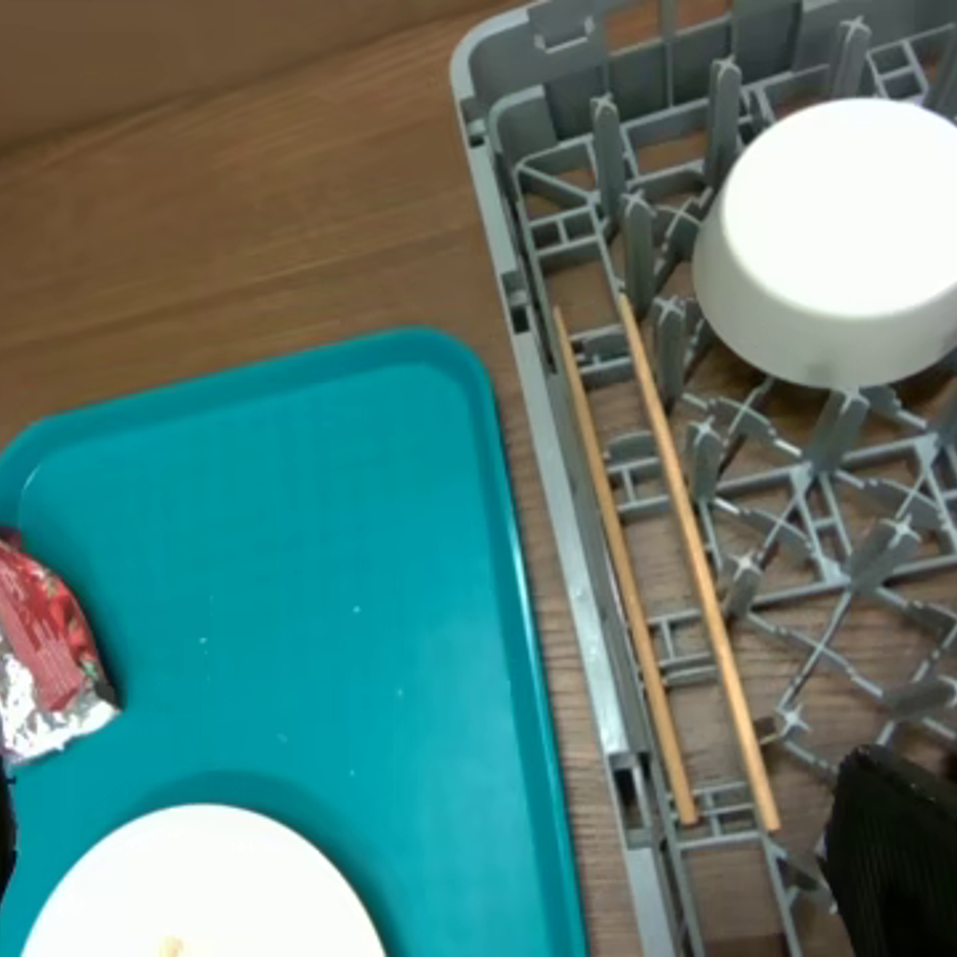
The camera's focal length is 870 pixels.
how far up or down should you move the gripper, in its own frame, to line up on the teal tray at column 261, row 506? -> Down 136 mm
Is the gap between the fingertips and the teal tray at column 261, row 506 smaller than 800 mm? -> Yes
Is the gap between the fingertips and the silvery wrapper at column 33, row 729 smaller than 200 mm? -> No
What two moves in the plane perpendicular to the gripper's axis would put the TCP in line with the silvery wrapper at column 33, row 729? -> Left 199 mm and down 230 mm
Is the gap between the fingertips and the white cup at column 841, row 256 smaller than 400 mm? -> Yes
